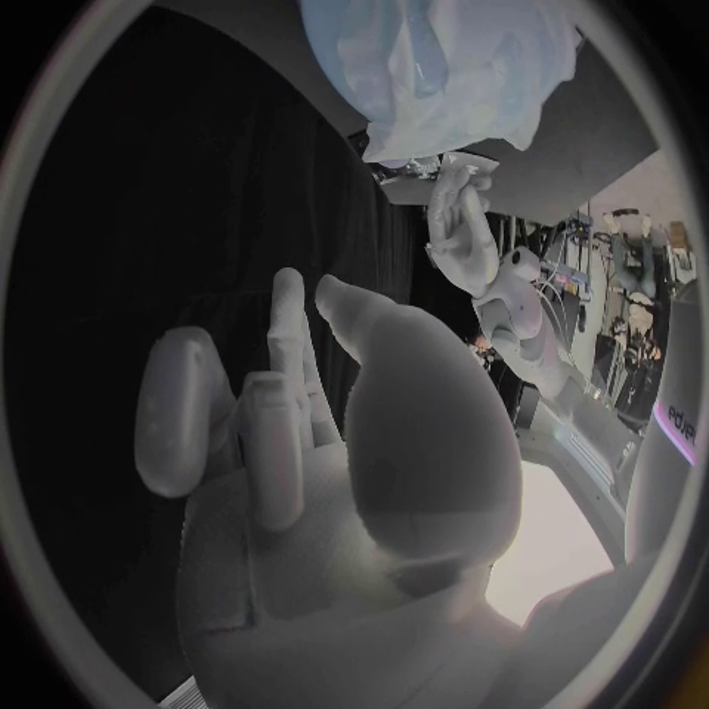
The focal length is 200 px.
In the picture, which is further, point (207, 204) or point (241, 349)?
point (241, 349)

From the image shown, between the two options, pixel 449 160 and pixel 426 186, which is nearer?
pixel 449 160

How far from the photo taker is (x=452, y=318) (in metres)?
2.133

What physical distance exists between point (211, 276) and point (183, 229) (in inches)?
4.77

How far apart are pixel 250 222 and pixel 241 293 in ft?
0.544

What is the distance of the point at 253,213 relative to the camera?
1.573 feet

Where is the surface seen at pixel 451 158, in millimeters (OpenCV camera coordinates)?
(231, -352, 334)

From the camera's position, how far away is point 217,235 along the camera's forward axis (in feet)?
1.343

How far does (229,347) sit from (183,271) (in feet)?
0.691

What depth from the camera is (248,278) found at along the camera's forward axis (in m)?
0.524

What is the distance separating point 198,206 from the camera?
0.344 m

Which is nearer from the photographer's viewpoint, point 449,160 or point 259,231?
point 449,160

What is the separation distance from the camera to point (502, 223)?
117.5 cm

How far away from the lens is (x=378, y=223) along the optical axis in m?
1.241

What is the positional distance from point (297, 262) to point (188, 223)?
1.309ft

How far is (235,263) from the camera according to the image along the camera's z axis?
475 millimetres

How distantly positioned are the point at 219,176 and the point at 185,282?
22.9cm

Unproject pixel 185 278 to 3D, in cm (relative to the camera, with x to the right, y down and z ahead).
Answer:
(-38.3, -14.1, 36.2)

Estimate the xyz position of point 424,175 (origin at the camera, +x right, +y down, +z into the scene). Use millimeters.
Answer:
(194, -366, 413)

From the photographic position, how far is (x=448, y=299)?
7.125 ft

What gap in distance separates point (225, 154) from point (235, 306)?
334 mm
